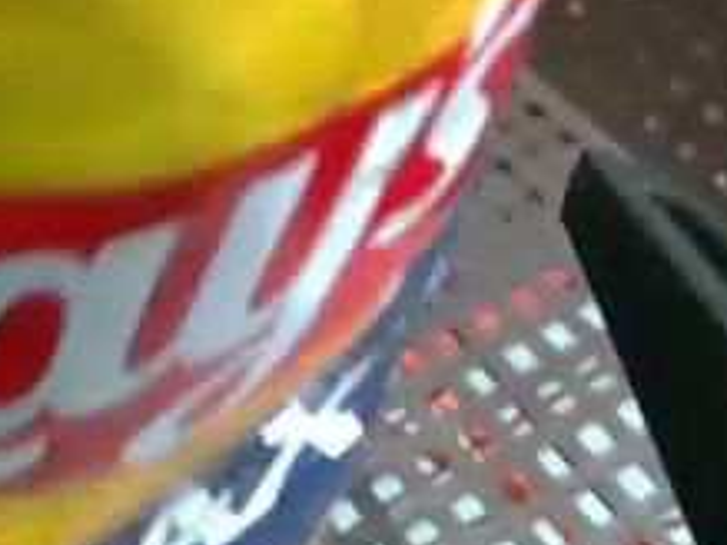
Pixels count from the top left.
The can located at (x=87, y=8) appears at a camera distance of 42 millimeters.
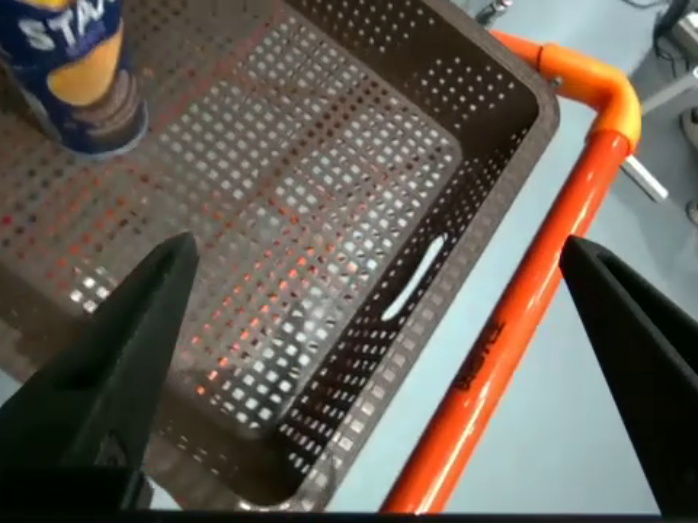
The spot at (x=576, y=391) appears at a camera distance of 1415 millimeters.
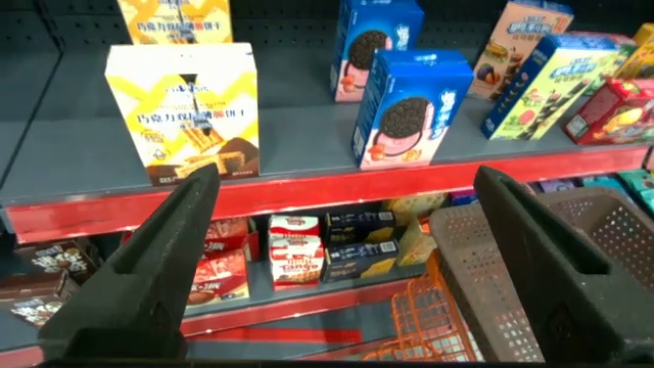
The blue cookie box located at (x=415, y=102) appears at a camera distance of 335 millimeters.
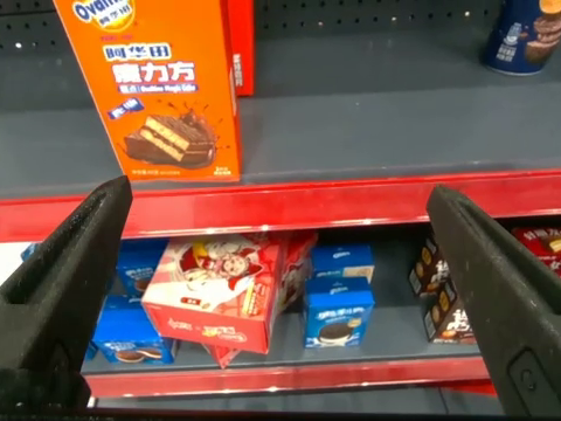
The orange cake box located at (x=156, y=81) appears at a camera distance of 257 millimeters.
